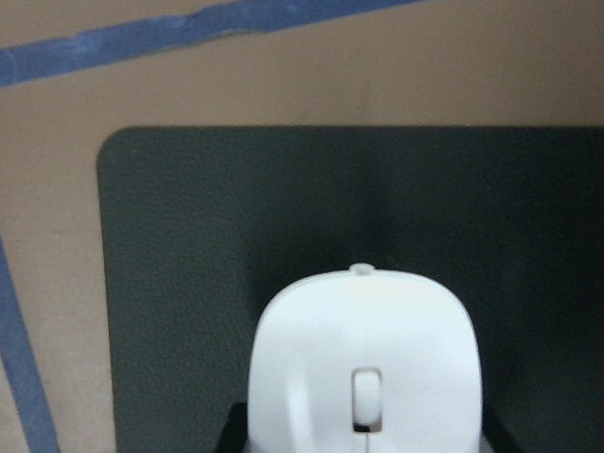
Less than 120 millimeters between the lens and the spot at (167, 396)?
No
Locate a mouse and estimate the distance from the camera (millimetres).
(363, 350), 122 millimeters
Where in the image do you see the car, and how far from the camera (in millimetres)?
No car in view
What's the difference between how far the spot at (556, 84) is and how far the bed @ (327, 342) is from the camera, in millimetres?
Not in view
